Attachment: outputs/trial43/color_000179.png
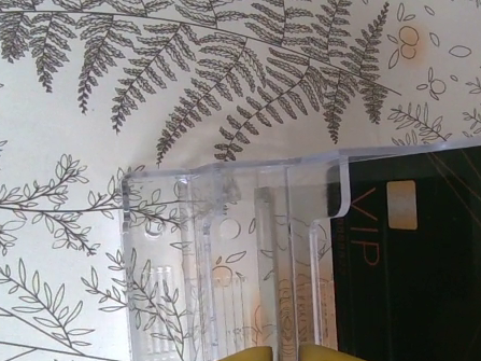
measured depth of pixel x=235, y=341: 15.7 cm
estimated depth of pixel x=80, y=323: 15.0 cm
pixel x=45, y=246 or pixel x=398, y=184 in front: pixel x=398, y=184
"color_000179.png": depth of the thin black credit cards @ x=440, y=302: 8.5 cm
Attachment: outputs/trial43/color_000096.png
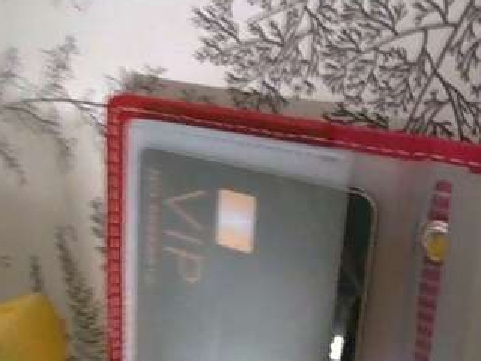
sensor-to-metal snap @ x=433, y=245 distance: 9.6 cm
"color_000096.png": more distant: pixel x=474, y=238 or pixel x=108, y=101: pixel x=108, y=101
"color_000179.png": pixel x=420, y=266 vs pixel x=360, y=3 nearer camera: pixel x=420, y=266
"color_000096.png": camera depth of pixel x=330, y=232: 10.3 cm
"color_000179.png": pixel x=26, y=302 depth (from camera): 14.8 cm
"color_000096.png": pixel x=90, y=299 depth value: 16.2 cm
